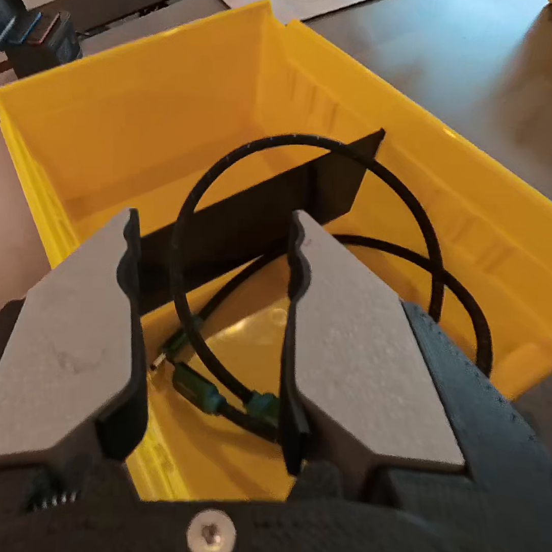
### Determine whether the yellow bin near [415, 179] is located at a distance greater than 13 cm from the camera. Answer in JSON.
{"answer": true}

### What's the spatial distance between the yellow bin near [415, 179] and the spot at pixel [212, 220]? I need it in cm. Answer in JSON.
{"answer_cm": 12.4}

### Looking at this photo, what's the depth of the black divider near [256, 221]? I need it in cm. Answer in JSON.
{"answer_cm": 25.9}

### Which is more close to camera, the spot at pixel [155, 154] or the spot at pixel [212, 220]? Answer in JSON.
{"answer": "spot at pixel [212, 220]"}

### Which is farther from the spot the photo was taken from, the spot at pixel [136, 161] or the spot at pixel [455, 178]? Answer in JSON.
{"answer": "spot at pixel [136, 161]"}

